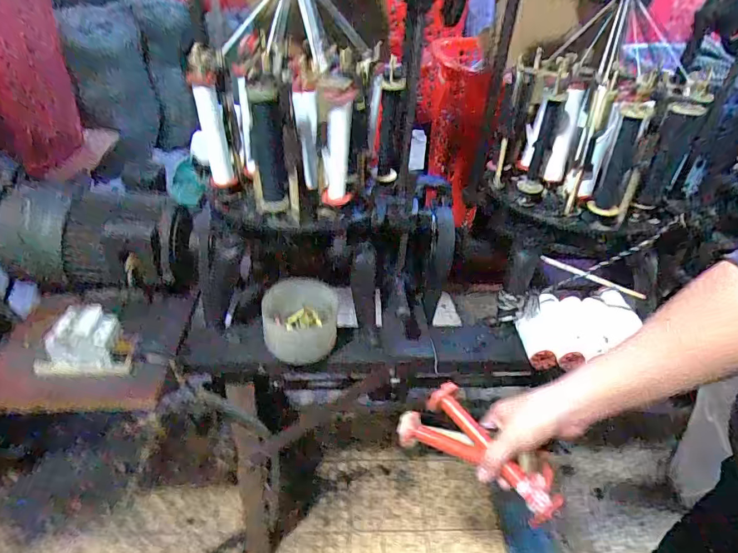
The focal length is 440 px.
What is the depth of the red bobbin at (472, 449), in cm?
45.7
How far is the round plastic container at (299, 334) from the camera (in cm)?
70.6
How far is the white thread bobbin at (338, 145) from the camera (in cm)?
60.6
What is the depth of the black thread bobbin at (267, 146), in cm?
59.2
